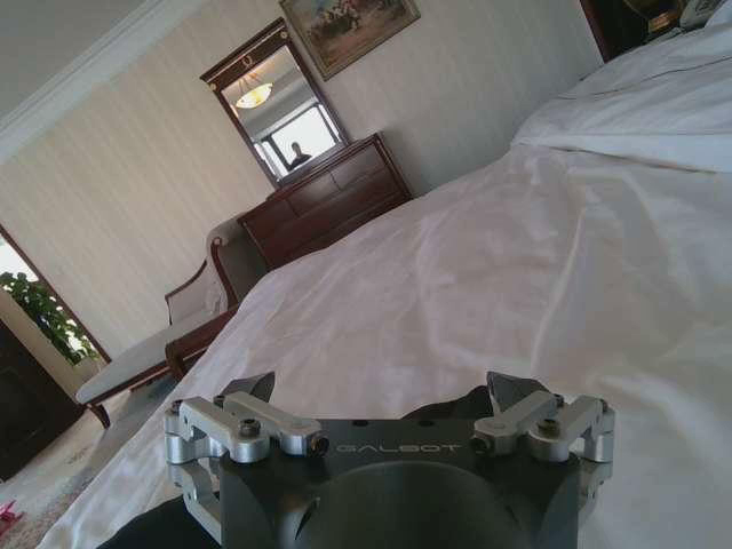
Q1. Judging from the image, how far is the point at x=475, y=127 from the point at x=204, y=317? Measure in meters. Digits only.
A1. 2.46

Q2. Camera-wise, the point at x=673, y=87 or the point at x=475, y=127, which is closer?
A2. point at x=673, y=87

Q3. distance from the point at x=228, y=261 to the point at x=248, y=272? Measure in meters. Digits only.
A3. 0.25

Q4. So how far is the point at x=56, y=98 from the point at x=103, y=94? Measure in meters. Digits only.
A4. 0.35

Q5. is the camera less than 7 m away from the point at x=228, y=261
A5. yes

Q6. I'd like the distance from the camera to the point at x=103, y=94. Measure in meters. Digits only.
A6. 3.46

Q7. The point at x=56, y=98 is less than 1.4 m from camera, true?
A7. no

